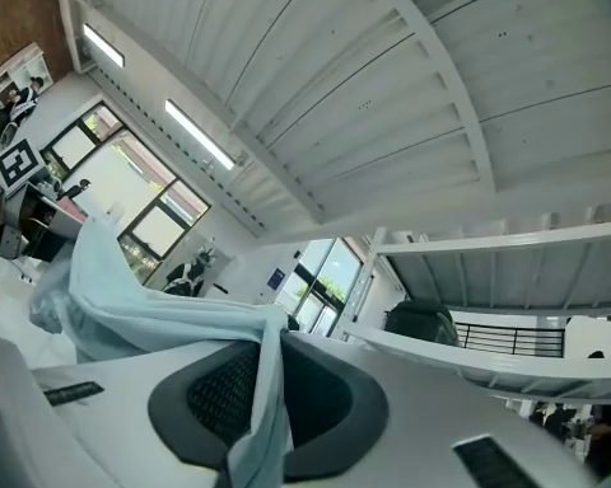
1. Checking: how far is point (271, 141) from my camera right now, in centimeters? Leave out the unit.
201.9
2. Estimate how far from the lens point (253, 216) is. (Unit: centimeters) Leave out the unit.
390.9
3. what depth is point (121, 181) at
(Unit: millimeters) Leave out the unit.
2545
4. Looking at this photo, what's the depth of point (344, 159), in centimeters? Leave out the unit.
182.2
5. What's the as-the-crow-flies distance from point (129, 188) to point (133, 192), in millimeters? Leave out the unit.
110
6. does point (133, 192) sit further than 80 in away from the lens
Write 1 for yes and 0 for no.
1
